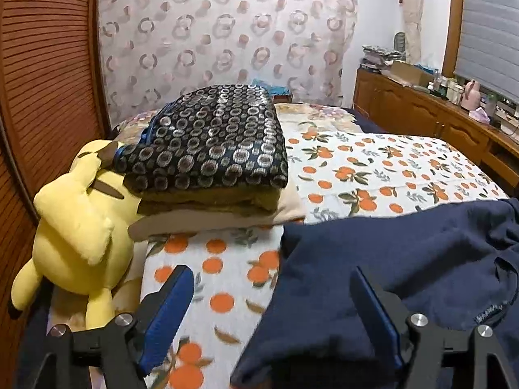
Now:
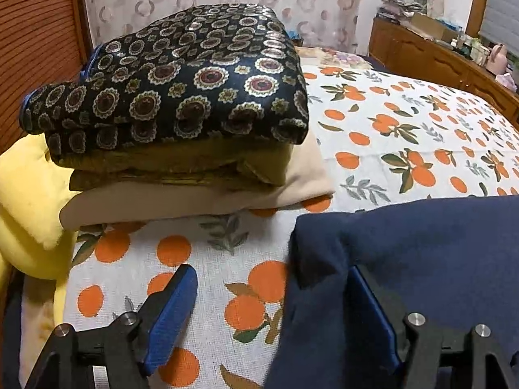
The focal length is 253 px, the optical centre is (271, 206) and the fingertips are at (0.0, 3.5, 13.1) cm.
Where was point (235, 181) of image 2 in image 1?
[249, 209]
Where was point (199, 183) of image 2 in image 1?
[230, 210]
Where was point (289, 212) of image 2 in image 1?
[280, 226]
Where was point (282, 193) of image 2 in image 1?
[276, 216]
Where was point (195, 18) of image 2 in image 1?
[217, 104]
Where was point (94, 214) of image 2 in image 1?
[161, 228]
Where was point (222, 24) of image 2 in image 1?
[237, 113]
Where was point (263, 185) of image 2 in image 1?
[265, 211]
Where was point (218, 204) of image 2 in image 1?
[241, 222]
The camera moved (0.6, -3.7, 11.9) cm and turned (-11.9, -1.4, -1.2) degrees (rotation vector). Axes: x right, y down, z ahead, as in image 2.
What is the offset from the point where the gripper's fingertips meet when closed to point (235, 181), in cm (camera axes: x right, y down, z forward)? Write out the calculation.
Match in image 1: (249, 209)
Lens distortion: too large to triangulate
Depth ~ 13.9 cm
Right of the camera = (x - centre x) * depth / focal length = (235 - 271) * 13.9 / 253 = -2.0 cm
Down from the camera = (y - centre y) * depth / focal length = (181 - 206) * 13.9 / 253 = -1.4 cm
From the fingertips = (right, down, depth) - fingertips = (-2.0, -1.4, 13.9) - (0.0, 3.5, 13.1) = (-2.0, -4.9, 0.8) cm
Between the fingers? no
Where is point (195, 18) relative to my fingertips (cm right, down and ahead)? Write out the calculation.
Match in image 1: (217, 104)
Lens distortion: too large to triangulate
Depth ~ 17.8 cm
Right of the camera ~ -7.1 cm
Down from the camera ~ -17.5 cm
From the fingertips = (right, down, depth) - fingertips = (-7.1, -17.5, 17.8) - (0.0, 3.5, 13.1) = (-7.1, -21.0, 4.7) cm
Between the fingers? no
